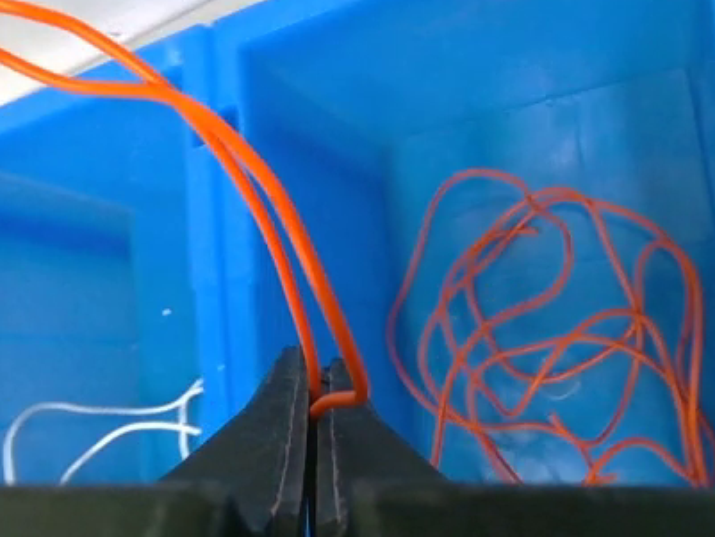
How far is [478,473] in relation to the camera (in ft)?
0.918

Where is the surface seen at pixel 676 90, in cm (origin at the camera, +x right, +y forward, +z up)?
(11.8, 26.4, 6.6)

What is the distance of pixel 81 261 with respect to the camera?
1.114ft

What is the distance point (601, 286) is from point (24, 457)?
0.250 metres

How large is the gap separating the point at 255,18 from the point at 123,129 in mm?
82

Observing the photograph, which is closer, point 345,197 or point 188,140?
point 188,140

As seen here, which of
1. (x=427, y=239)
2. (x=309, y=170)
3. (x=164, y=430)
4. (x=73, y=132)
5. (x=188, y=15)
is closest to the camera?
(x=309, y=170)

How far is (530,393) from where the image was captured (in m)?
0.272

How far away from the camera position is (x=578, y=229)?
0.275 meters

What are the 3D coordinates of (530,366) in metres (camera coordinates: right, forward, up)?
(0.067, 0.276, -0.039)

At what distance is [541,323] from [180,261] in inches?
7.25

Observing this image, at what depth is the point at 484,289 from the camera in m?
0.288

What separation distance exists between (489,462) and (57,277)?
214 millimetres

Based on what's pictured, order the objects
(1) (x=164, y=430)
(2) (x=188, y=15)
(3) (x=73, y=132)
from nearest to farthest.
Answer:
1. (3) (x=73, y=132)
2. (1) (x=164, y=430)
3. (2) (x=188, y=15)

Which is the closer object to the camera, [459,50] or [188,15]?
[459,50]

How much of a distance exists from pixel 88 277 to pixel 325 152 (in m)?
0.153

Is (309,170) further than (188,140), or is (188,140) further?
(309,170)

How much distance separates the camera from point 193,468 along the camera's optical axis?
85 mm

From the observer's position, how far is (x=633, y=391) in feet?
0.848

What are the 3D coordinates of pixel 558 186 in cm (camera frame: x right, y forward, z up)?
(7.9, 28.0, 3.2)

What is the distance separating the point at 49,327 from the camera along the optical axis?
1.039 ft

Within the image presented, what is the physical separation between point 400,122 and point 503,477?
0.148 metres

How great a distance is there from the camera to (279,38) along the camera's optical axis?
0.220m
